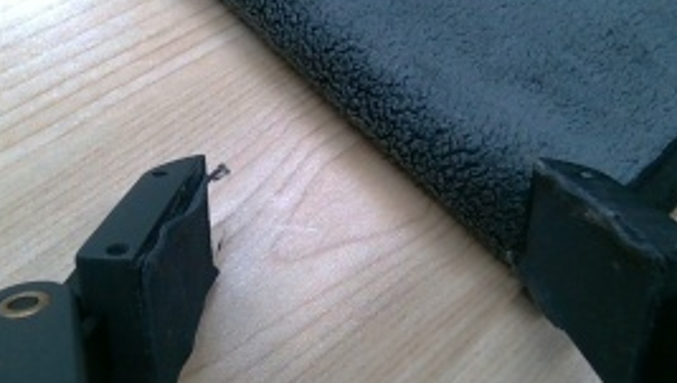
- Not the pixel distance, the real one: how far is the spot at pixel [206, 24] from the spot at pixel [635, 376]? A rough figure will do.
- 12 cm
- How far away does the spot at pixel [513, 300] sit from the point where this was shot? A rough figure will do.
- 11 cm
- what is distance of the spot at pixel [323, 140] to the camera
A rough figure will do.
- 13 cm
